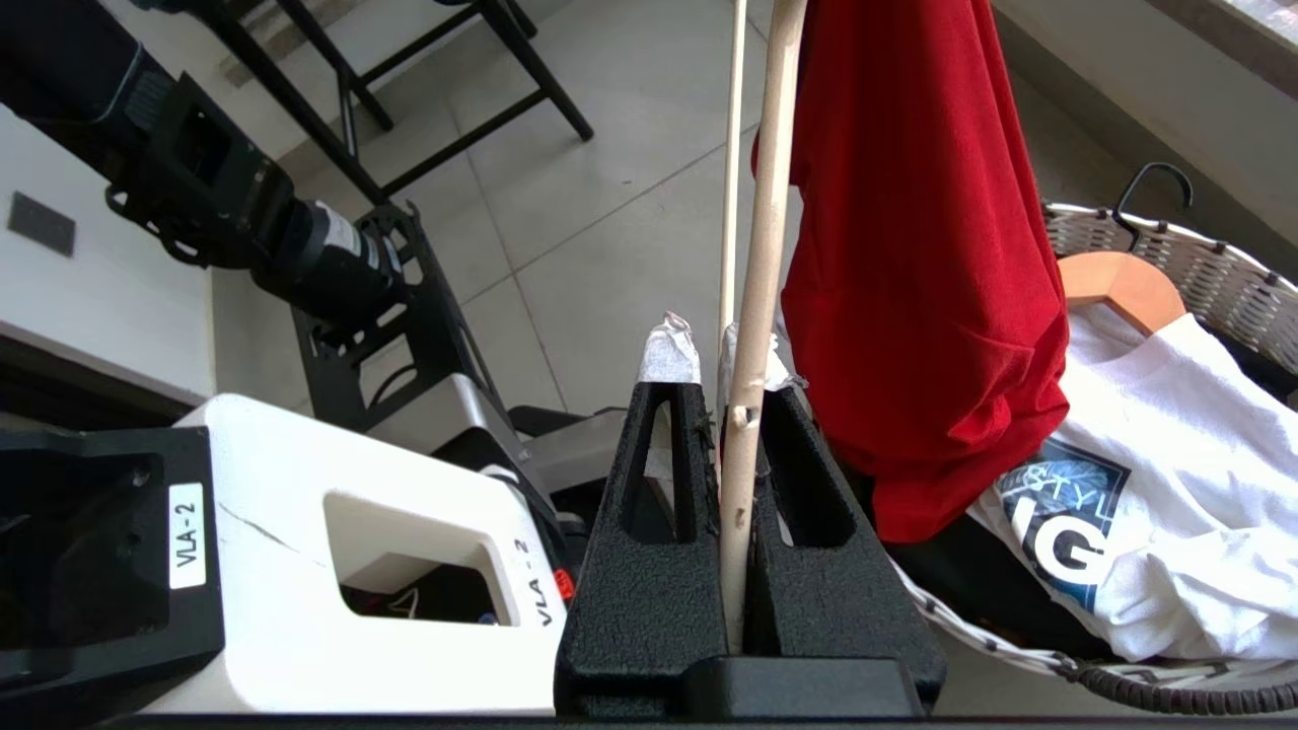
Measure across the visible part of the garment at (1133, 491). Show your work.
True size ≈ 23.0 cm
Endpoints: (1133, 330), (1133, 660)
Apparent size = 660 − 330 = 330 px
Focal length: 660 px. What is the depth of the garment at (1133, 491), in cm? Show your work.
Distance from the camera = focal length × true size / apparent size = 660 × 23.0 / 330 = 46.0 cm
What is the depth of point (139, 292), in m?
1.201
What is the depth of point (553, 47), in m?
1.402
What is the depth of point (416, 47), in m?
1.367
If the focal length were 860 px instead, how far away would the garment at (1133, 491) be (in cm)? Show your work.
Distance from the camera = focal length × true size / apparent size = 860 × 23.0 / 330 = 59.9 cm
